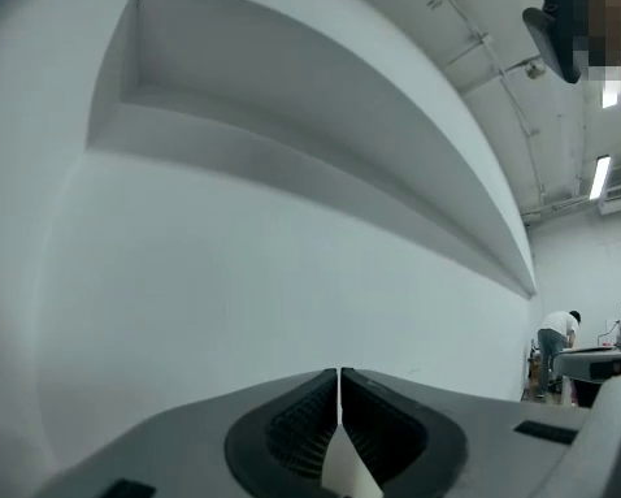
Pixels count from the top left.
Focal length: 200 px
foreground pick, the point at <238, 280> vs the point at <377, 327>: The point at <238, 280>
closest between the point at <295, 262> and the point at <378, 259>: The point at <295, 262>
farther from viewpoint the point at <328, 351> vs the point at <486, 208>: The point at <486, 208>
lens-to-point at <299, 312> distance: 23.8 cm
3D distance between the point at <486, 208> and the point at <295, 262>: 60.5 cm
